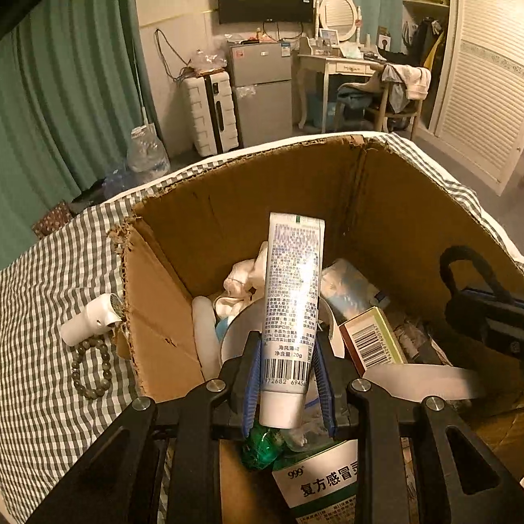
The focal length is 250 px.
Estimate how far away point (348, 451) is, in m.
0.11
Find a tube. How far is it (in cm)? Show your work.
Pixel: (295, 239)
Edge pixels: (265, 319), (316, 323)
Size in pixels = √((316 − 265)² + (323 − 319)²) = 51 px
True size ≈ 2.4 cm
Distance = focal length × true size ÷ size in pixels = 250 × 2.4 ÷ 51 = 11.8 cm
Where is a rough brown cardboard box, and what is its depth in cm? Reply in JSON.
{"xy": [389, 219], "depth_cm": 22.6}
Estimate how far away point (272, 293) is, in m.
0.12
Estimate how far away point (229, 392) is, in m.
0.08
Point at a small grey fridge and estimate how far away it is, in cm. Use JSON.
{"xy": [261, 68], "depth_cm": 113.9}
